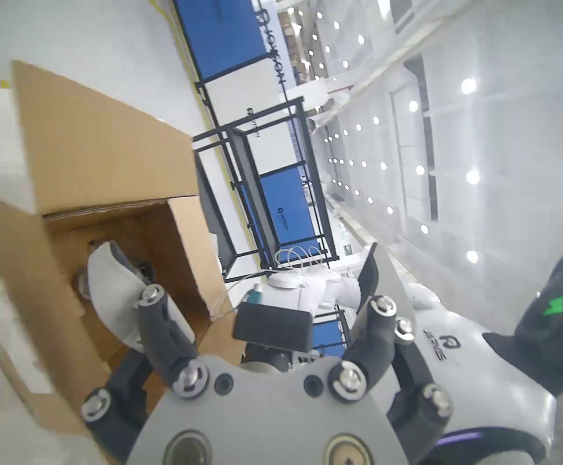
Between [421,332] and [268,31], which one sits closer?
[421,332]

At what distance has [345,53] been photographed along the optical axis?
4565 millimetres

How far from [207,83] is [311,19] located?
367.0 cm

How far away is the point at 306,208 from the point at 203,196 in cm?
211.8

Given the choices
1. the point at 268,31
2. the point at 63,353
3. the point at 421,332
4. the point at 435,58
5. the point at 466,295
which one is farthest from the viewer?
the point at 466,295

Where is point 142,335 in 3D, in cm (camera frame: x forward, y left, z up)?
(6.6, 4.1, -3.2)

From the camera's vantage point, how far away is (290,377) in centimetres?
6.0

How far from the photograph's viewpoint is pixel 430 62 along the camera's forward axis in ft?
11.711

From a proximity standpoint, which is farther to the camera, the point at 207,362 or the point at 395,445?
the point at 207,362

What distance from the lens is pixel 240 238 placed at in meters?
3.020

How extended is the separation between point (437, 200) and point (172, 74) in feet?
17.880

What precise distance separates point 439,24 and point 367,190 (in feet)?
13.365

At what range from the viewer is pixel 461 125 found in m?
3.571

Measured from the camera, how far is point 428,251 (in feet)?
16.898

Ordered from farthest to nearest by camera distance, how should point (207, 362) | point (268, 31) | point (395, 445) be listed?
point (268, 31) > point (207, 362) > point (395, 445)

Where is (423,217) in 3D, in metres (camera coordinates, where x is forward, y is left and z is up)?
(5.007, -3.777, 0.465)

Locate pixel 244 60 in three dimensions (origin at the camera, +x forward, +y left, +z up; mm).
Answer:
(2636, 312, 2271)

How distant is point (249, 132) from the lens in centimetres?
126.4

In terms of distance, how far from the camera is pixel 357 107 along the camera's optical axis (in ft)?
18.384

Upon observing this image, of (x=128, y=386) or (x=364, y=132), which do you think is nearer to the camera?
(x=128, y=386)

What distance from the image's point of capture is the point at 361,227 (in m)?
6.742

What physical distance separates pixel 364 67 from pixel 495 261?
4.706 meters

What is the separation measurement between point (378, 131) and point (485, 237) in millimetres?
3397
